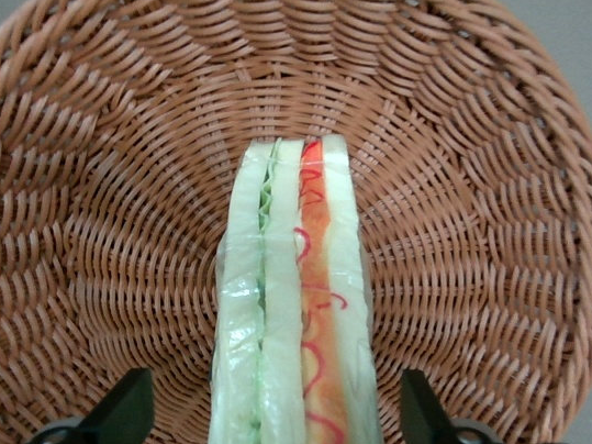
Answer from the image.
Q1. Which object lies further away from the lens, the spot at pixel (397, 202) or the spot at pixel (570, 217)?
A1. The spot at pixel (397, 202) lies farther out.

Q2. what is distance between the spot at pixel (570, 217) and the spot at pixel (328, 280)
A2. That's roughly 11 cm.

Q3. the spot at pixel (588, 287) vs the spot at pixel (306, 76), which is further away
A3. That's the spot at pixel (306, 76).

Q4. What's the straight distance from the spot at pixel (397, 202) over to the spot at pixel (588, 287)?
A4. roughly 9 cm

Q5. How far does the spot at pixel (205, 375) sit from the spot at pixel (125, 2)?
A5. 18 cm or so.

Q6. Is the camera more than 7 cm away from the spot at pixel (125, 2)? Write 1 for yes and 0 for no.
A6. 1

Q7. which is deeper the spot at pixel (328, 280) or the spot at pixel (205, 375)
A7. Probably the spot at pixel (205, 375).

